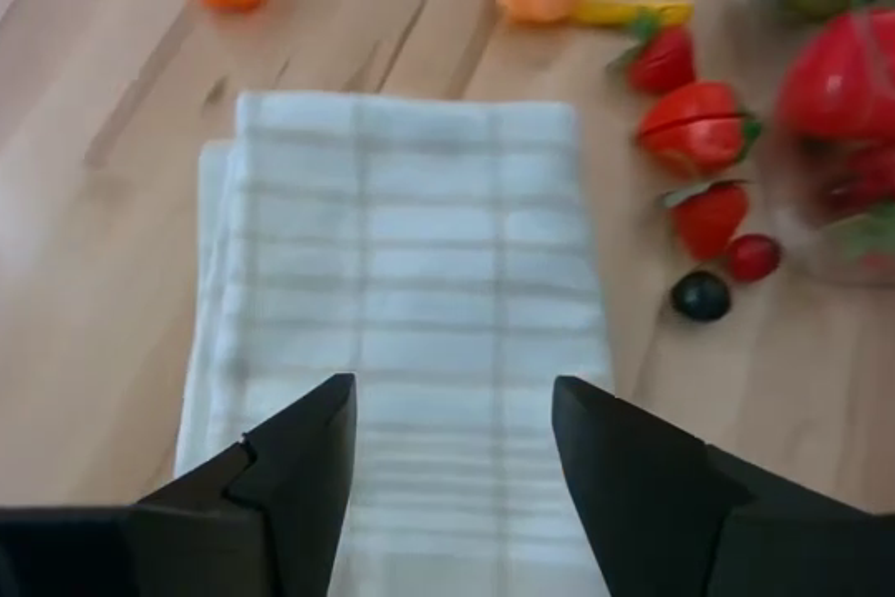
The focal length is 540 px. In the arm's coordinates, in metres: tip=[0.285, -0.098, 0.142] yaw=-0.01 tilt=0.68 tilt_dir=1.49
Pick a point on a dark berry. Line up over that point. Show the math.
Dark berry: pixel (698, 291)
Going straight down, the gripper lands at: (417, 442)
Gap right in the picture ≈ 0.128 m
Gap up in the picture ≈ 0.066 m
Picture right, in the arm's axes = (cos(yaw), sin(yaw)) = (cos(-0.01), sin(-0.01)) = (1.000, -0.010)
Picture up, in the arm's axes = (-sin(yaw), cos(yaw)) = (0.010, 1.000)
Move = gap right · picture right + gap up · picture up = 0.128 · (1.000, -0.010) + 0.066 · (0.010, 1.000) = (0.129, 0.065) m
Goal = tip + move = (0.285, -0.098) + (0.129, 0.065) = (0.414, -0.033) m
Distance to move = √(0.129² + 0.065²) = 0.144 m
Lined up already (within 0.02 m)? 0.144 ≥ 0.02, so no
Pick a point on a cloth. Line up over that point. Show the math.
Cloth: pixel (396, 246)
Going straight down, the gripper lands at: (417, 442)
Gap right in the picture ≈ -0.009 m
Gap up in the picture ≈ 0.085 m
Picture right, in the arm's axes = (cos(yaw), sin(yaw)) = (cos(-0.01), sin(-0.01)) = (1.000, -0.010)
Picture up, in the arm's axes = (-sin(yaw), cos(yaw)) = (0.010, 1.000)
Move = gap right · picture right + gap up · picture up = -0.009 · (1.000, -0.010) + 0.085 · (0.010, 1.000) = (-0.008, 0.085) m
Goal = tip + move = (0.285, -0.098) + (-0.008, 0.085) = (0.277, -0.013) m
Distance to move = √((-0.008)² + 0.085²) = 0.085 m
Lined up already (within 0.02 m)? 0.085 ≥ 0.02, so no
